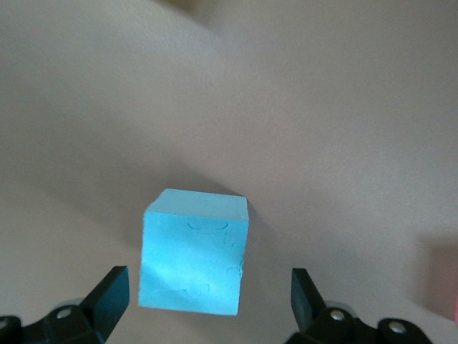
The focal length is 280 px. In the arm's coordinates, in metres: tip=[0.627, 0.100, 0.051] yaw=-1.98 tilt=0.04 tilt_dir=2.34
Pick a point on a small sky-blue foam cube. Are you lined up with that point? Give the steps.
Small sky-blue foam cube: at (193, 253)
Going straight down, the gripper lands at: (212, 274)
Gap right in the image ≈ -0.010 m
Gap up in the image ≈ 0.014 m
Image right, in the arm's axes = (cos(yaw), sin(yaw)) = (cos(-1.98), sin(-1.98)) = (-0.398, -0.917)
Image up, in the arm's axes = (-sin(yaw), cos(yaw)) = (0.917, -0.398)
Move = gap right · image right + gap up · image up = -0.010 · (-0.398, -0.917) + 0.014 · (0.917, -0.398) = (0.017, 0.004) m
Goal = tip + move = (0.627, 0.100) + (0.017, 0.004) = (0.644, 0.104) m
Distance to move = √(0.017² + 0.004²) = 0.017 m
Lined up (within 0.02 m)? 0.017 < 0.02, so yes
